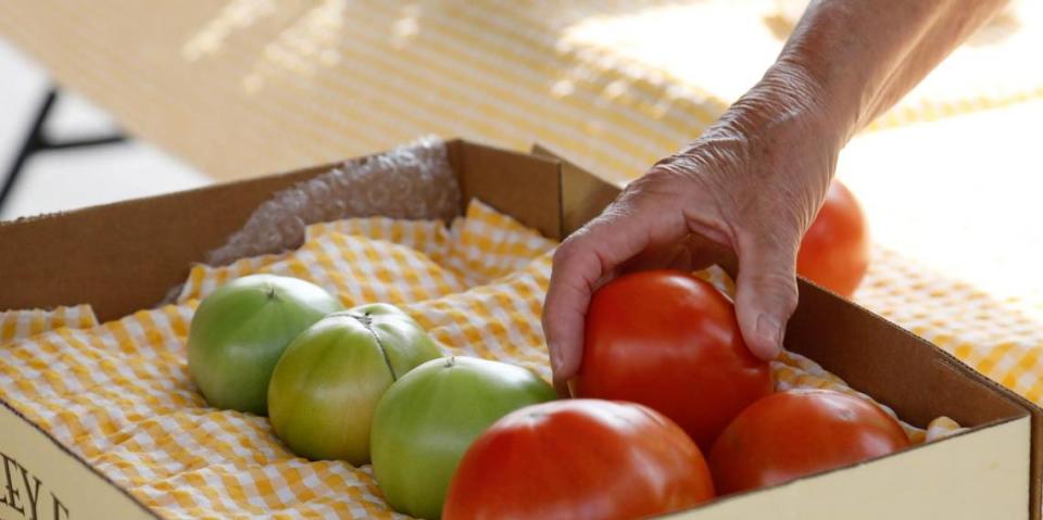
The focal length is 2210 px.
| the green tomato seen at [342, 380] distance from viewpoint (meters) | 0.982 |
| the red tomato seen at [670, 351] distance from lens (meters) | 0.935 |
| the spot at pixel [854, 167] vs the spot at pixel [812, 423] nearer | spot at pixel [812, 423] |
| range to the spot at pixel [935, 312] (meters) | 1.164 |
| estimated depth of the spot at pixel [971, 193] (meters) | 1.320 |
